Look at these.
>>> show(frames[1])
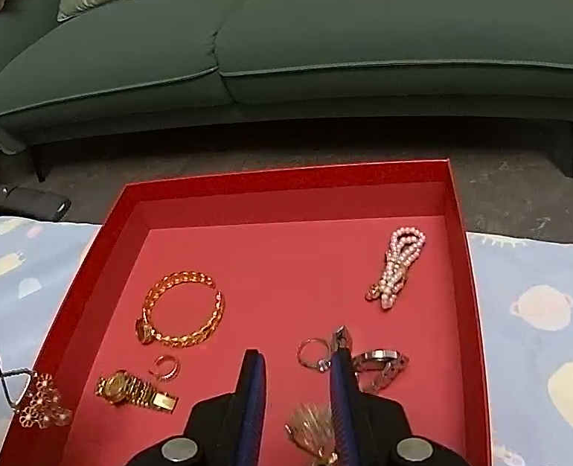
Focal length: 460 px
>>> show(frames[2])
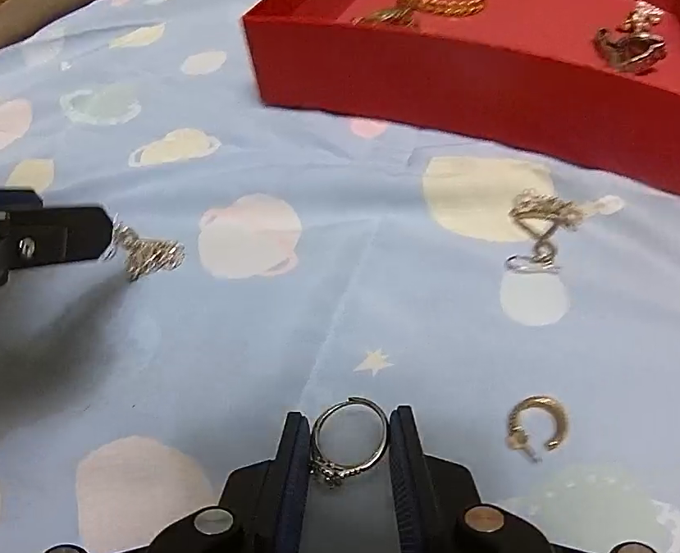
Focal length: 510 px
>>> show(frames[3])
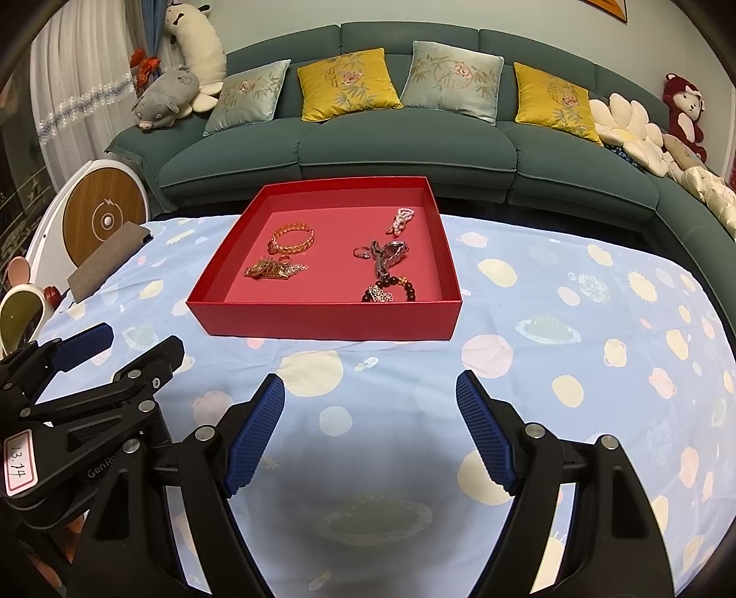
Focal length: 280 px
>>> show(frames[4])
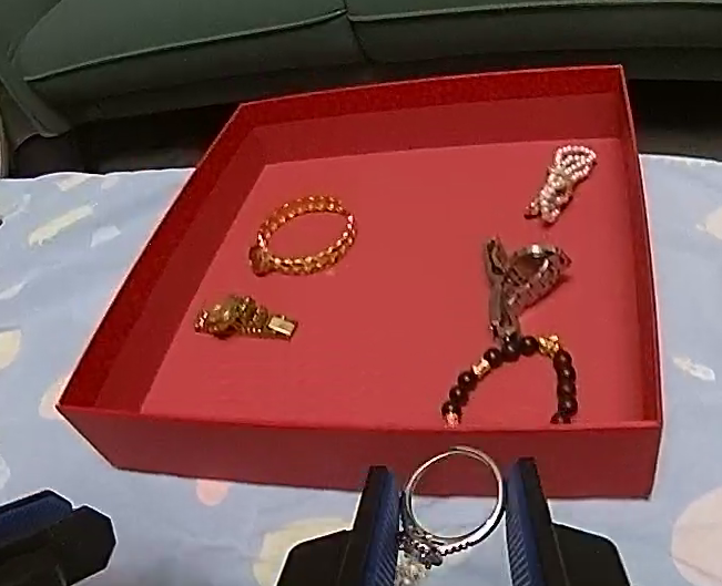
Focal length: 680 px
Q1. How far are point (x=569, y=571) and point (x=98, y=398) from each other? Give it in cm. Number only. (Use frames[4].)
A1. 25.8

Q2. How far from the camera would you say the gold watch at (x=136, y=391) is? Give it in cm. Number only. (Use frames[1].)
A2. 25.0

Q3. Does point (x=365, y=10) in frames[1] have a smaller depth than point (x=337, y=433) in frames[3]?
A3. no

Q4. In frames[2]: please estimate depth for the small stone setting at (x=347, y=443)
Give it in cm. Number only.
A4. 13.7

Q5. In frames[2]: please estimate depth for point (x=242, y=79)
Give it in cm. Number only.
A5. 26.1

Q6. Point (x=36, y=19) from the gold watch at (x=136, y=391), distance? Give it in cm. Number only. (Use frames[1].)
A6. 131.1

